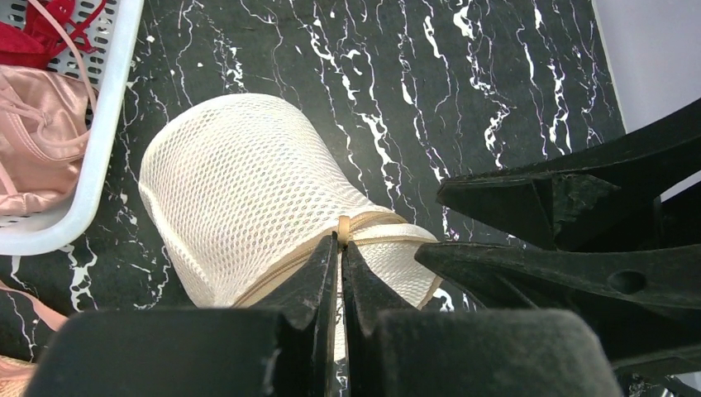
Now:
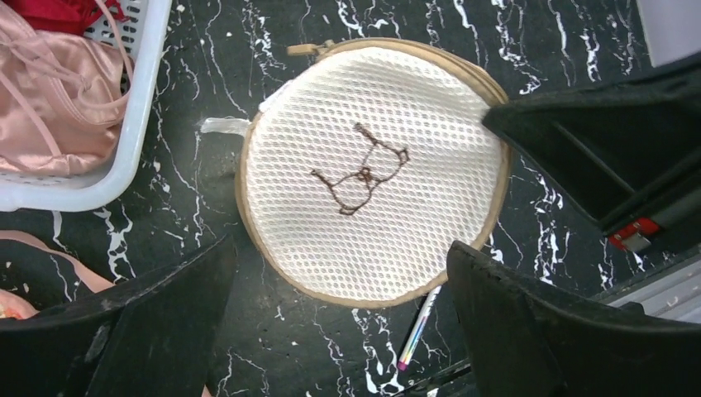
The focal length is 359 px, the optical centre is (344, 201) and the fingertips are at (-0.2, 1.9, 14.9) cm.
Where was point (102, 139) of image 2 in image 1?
[64, 173]
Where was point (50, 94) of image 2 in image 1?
[8, 130]
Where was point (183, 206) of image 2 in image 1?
[150, 238]
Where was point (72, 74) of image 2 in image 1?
[31, 110]
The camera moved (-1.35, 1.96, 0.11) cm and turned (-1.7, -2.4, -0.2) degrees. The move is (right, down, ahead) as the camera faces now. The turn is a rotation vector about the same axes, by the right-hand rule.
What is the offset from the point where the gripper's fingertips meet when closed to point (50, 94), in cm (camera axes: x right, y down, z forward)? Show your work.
In image 1: (8, 130)
Lens distortion: small
Without the rotation = (8, 130) rotated by (1.7, 2.4, 0.2) degrees = (33, 121)
Parallax in y = 121 - 94 = 27 px
Pixels from centre = 121 - 201 = -80 px
Depth = (focal length * move down - pixels from centre * move ahead) / parallax = (359 * 1.96 - (-80) * 0.11) / 27 = (703.64 - (-8.8)) / 27 = 712.44 / 27 = 26.4 cm
Right of the camera ~ -22.0 cm
Down from the camera ~ -8.0 cm
Offset = (right, down, depth) - fingertips = (-22.0, -8.0, 26.4) - (-0.2, 1.9, 14.9) = (-21.8, -9.9, 11.5) cm
Would closing now pinch that exact spot? no
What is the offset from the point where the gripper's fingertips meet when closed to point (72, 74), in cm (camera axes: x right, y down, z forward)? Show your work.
In image 1: (31, 110)
Lens distortion: small
Without the rotation = (31, 110) rotated by (1.7, 2.4, 0.2) degrees = (55, 101)
Parallax in y = 101 - 74 = 27 px
Pixels from centre = 101 - 201 = -100 px
Depth = (focal length * move down - pixels from centre * move ahead) / parallax = (359 * 1.96 - (-100) * 0.11) / 27 = (703.64 - (-11)) / 27 = 714.64 / 27 = 26.5 cm
Right of the camera ~ -20.4 cm
Down from the camera ~ -9.5 cm
Offset = (right, down, depth) - fingertips = (-20.4, -9.5, 26.5) - (-0.2, 1.9, 14.9) = (-20.2, -11.4, 11.6) cm
Would closing now pinch that exact spot? no
